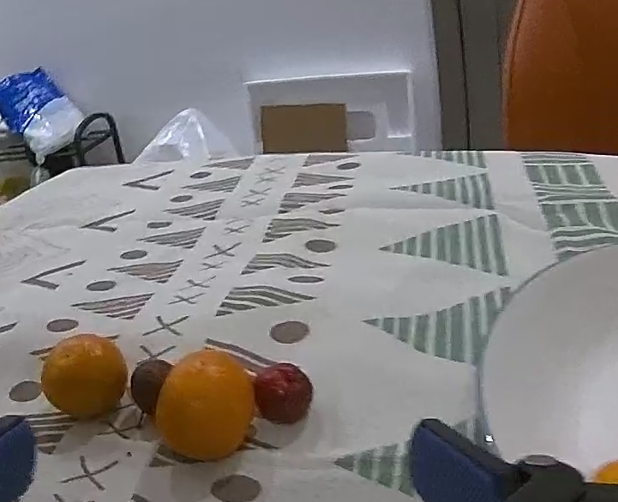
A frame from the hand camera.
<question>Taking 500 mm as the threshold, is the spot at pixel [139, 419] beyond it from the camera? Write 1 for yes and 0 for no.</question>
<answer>0</answer>
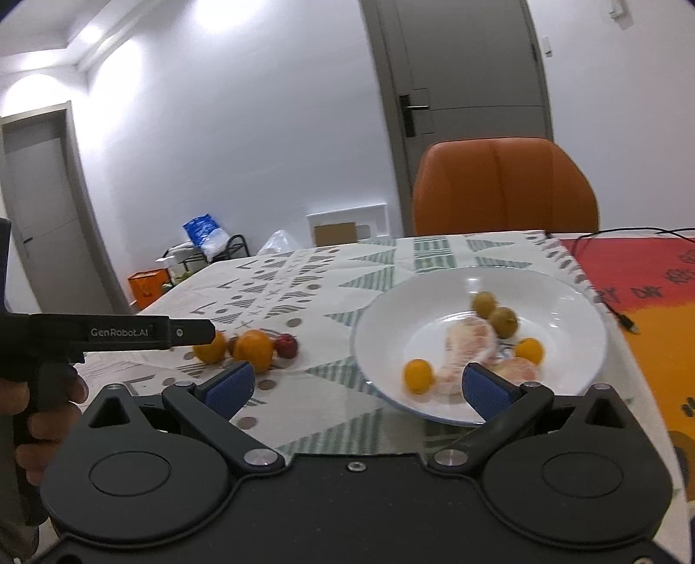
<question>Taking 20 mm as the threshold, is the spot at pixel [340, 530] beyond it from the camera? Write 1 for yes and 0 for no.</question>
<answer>1</answer>
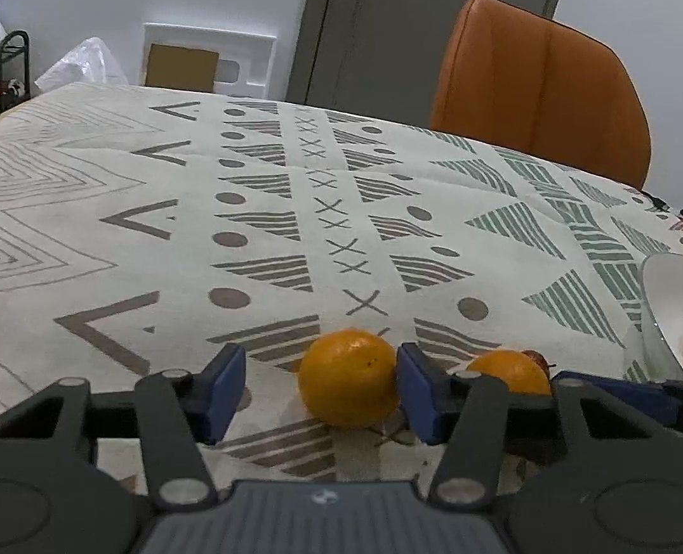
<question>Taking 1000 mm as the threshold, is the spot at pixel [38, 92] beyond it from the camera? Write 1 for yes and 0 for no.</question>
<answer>1</answer>
